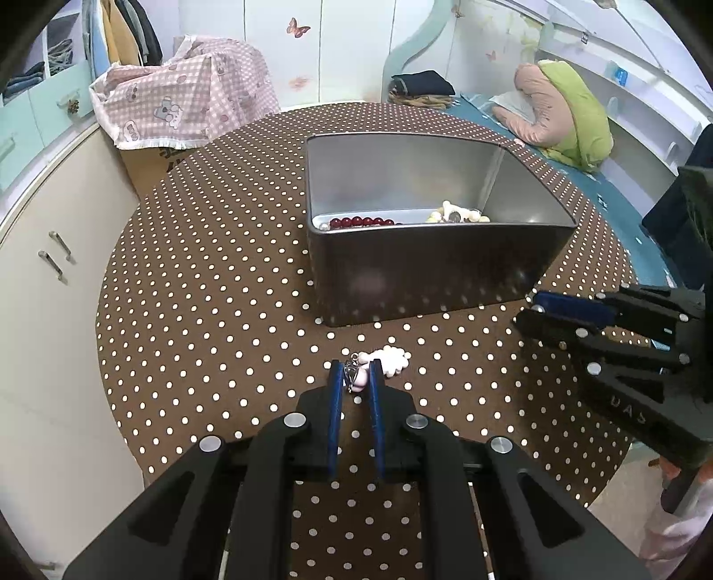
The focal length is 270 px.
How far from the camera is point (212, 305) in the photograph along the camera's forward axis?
0.522 feet

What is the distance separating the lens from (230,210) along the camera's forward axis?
21.3cm

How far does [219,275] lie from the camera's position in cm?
17.2

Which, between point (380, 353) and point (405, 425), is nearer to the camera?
point (405, 425)

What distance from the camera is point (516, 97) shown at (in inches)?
41.80

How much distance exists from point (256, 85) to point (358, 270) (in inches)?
49.96

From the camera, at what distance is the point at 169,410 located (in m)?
0.119

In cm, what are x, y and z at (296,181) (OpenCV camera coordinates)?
(-5.8, -11.0, 23.7)

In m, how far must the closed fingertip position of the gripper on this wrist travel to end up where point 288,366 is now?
0.038

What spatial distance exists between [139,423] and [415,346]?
0.170m

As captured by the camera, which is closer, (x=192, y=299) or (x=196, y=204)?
(x=192, y=299)

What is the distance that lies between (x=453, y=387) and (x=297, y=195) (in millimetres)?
193

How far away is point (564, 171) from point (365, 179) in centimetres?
141.8

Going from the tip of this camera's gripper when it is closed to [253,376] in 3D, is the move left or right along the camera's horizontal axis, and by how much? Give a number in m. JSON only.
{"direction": "left", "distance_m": 0.055}

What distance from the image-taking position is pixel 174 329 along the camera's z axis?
0.148 meters

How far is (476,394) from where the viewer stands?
0.134 m

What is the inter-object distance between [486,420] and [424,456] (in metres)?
0.085

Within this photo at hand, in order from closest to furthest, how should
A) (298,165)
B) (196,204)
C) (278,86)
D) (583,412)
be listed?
(583,412) < (196,204) < (298,165) < (278,86)

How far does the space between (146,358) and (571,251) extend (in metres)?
0.357

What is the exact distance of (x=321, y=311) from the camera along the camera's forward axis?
15.1 centimetres

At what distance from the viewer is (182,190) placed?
23.6cm

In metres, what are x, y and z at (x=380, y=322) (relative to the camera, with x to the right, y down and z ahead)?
(0.013, 0.013, 0.157)

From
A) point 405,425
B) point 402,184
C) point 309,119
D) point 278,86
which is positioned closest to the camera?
point 405,425

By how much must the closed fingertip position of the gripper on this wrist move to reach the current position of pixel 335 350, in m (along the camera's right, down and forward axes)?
(-0.012, -0.007, 0.016)

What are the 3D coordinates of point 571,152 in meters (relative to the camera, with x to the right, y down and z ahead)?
(1.118, -0.771, 0.966)

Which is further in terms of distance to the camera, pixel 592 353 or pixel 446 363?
pixel 446 363

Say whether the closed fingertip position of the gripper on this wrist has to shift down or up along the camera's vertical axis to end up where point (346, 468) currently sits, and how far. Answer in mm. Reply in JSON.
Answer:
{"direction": "down", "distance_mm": 44}
